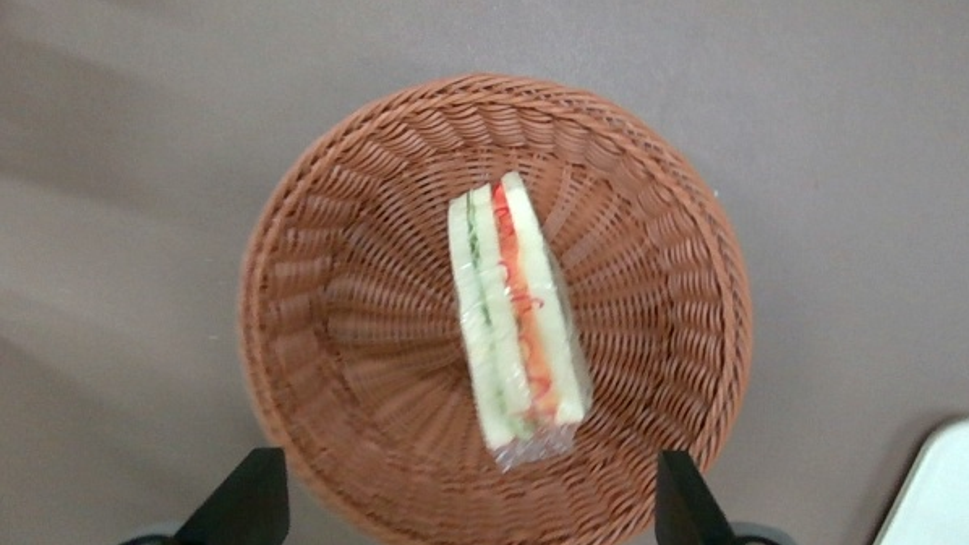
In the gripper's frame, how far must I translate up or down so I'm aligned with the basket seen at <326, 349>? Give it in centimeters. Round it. You'd move 5 centimeters down.
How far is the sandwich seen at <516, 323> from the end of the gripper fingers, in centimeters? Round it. Looks like 14 centimeters.
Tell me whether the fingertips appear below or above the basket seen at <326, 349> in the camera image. In the camera image, the fingertips are below the basket seen at <326, 349>.
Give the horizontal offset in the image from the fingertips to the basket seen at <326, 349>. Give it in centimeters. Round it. Looks like 11 centimeters to the left.
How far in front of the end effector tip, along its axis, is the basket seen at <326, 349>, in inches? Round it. The basket seen at <326, 349> is 9 inches ahead.
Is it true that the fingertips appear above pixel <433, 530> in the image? Yes.
